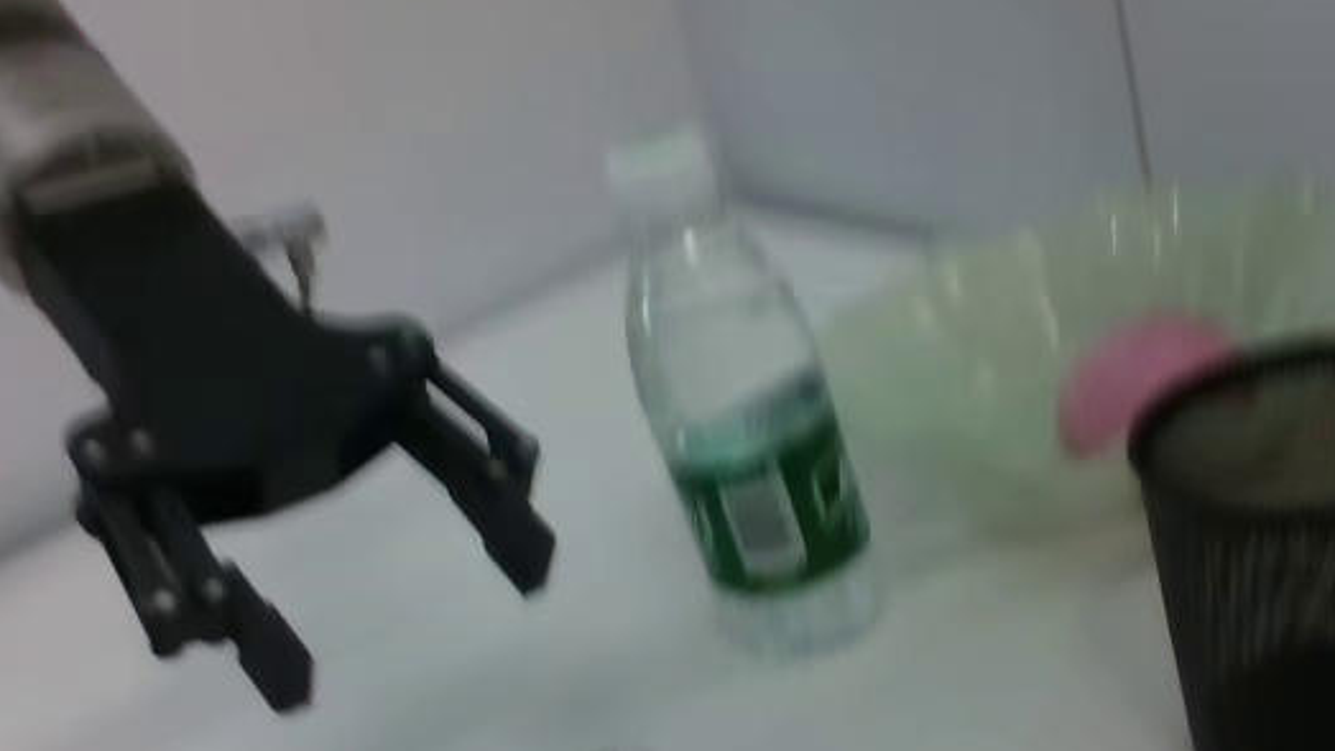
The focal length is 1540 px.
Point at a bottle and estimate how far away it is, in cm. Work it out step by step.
Pixel: (721, 341)
Edges: (654, 140), (817, 651)
Size in pixels = √((817 - 654)² + (651 - 140)²) = 536 px
Actual size ≈ 17.7 cm
Distance = focal length × actual size / size in pixels = 1540 × 17.7 / 536 = 50.9 cm
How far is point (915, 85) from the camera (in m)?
0.801
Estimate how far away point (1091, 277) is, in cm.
65.8
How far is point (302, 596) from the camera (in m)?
0.695
